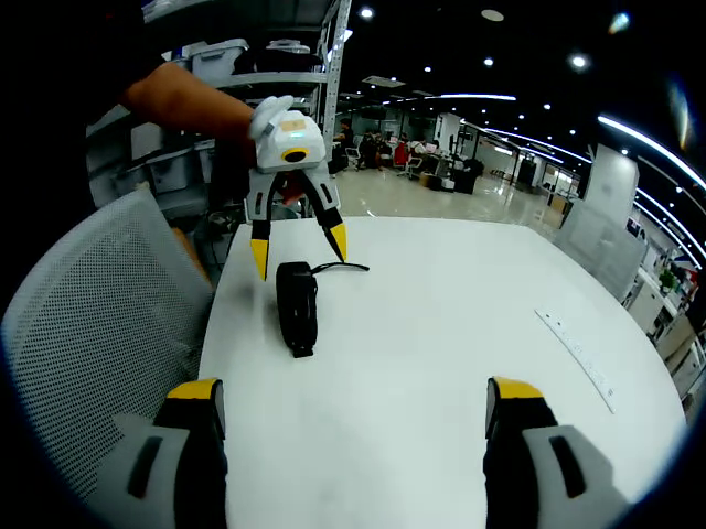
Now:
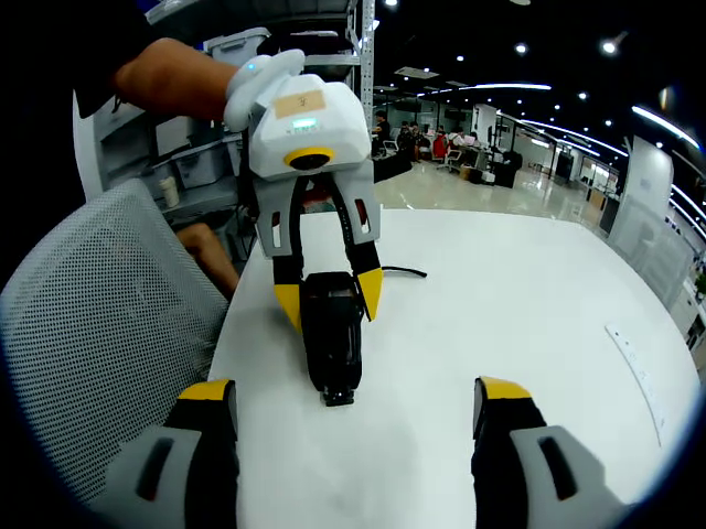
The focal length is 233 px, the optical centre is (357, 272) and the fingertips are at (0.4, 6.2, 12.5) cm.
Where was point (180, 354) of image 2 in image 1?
[169, 348]
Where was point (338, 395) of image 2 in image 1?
[301, 348]
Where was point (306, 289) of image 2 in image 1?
[278, 271]
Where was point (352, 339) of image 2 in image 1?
[309, 303]
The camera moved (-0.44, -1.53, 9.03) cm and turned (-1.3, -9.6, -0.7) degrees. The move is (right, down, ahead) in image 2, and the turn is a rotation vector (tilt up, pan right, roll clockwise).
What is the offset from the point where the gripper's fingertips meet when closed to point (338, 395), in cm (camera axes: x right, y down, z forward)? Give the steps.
Same point in image 1: (301, 348)
Lens distortion: too large to triangulate
Estimated depth ≈ 17.0 cm
Right of the camera ≈ -1.6 cm
Down from the camera ≈ 10.0 cm
From the fingertips = (right, down, depth) − fingertips = (-1.6, 10.0, 17.0) − (0.4, 6.2, 12.5) = (-2.0, 3.8, 4.5) cm
Between the fingers? no
